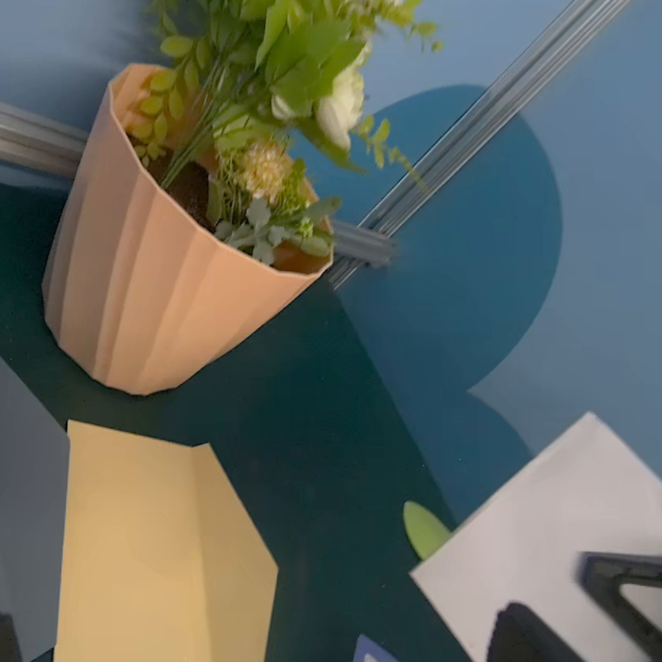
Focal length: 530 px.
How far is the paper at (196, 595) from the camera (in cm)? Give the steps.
True size ≈ 13.5 cm
Endpoints: (61, 586), (272, 600)
Apparent size = √((272 - 61)² + (600 - 586)²) = 211 px
Distance from the camera = focal length · true size / apparent size = 530 · 13.5 / 211 = 33.9 cm
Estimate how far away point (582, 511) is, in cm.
25.6
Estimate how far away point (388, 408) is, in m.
0.651
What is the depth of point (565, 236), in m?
0.599
